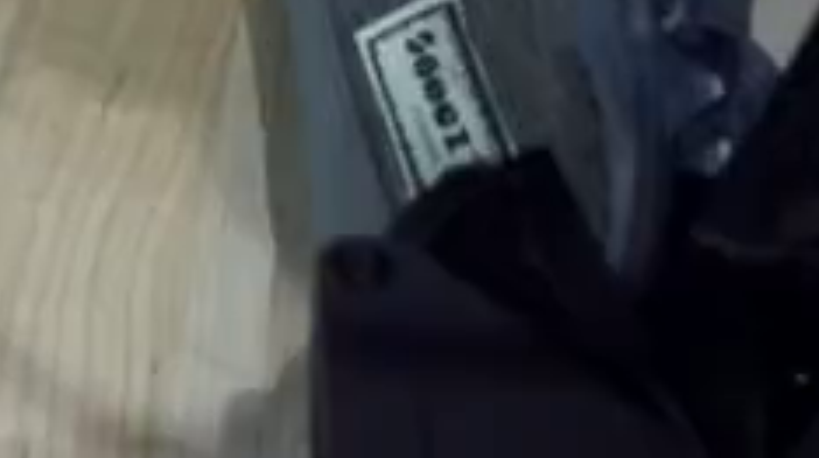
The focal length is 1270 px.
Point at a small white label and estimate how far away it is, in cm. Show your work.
Position in the image: (425, 75)
Endpoints: (378, 108), (480, 74)
Span in the image = sqrt((480 - 378)**2 + (108 - 74)**2) = 108 px
True span ~ 1.9 cm
Distance = focal length * true span / span in the image = 1270 * 1.9 / 108 = 22.3 cm
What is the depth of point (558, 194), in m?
0.18
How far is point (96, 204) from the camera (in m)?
0.25
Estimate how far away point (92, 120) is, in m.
0.26
